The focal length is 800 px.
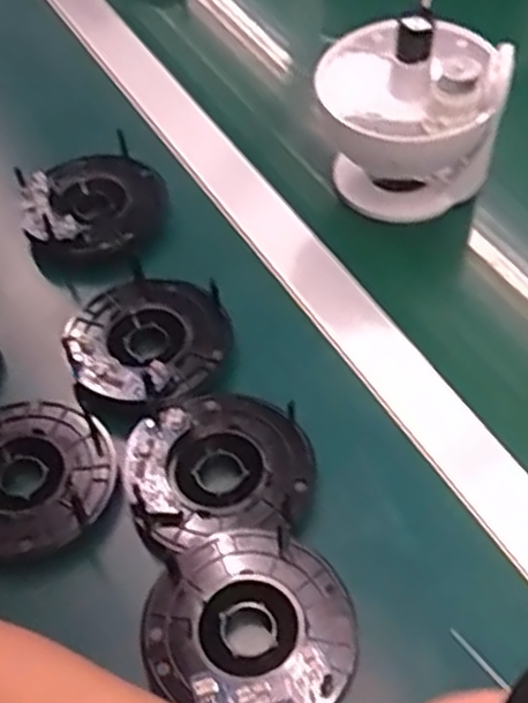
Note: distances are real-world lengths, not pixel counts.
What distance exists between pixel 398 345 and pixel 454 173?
149 mm

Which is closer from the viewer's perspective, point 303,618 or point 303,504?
point 303,618

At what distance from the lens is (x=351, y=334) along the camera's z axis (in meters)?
0.670

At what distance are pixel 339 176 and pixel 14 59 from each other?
0.354m

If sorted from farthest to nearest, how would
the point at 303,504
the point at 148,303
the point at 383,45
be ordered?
the point at 383,45 > the point at 148,303 > the point at 303,504

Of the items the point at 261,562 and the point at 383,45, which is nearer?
the point at 261,562

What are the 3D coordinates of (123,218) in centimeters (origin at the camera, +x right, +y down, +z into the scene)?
(-9.7, -8.8, 57.3)

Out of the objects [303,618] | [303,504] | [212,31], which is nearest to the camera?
[303,618]

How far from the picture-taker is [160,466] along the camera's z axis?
1.422ft

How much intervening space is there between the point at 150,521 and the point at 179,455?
40 millimetres

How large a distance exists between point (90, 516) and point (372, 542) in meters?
0.154

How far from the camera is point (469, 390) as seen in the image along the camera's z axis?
69.8 centimetres

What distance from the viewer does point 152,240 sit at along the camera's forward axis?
0.557m

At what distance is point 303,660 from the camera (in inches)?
14.02

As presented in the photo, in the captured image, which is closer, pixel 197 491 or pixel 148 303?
pixel 197 491

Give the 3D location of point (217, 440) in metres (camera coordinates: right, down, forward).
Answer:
(-0.026, 0.051, 0.448)

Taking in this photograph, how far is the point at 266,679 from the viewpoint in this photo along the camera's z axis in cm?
34.9

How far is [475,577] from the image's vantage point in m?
0.413

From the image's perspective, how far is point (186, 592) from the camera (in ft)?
1.259

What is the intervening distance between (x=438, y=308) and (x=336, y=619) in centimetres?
35.5

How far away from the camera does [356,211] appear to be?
62.4 cm

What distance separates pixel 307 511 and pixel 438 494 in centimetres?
7.2

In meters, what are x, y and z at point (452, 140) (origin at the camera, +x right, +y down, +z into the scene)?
(0.118, -0.128, 0.542)
